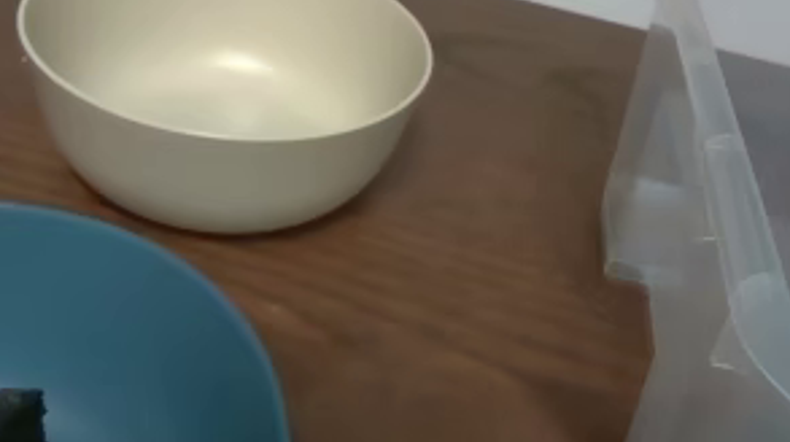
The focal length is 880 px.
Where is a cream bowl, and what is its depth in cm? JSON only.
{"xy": [233, 66], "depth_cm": 43.8}
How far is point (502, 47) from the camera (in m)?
0.545
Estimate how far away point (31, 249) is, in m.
0.265
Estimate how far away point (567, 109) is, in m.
0.498
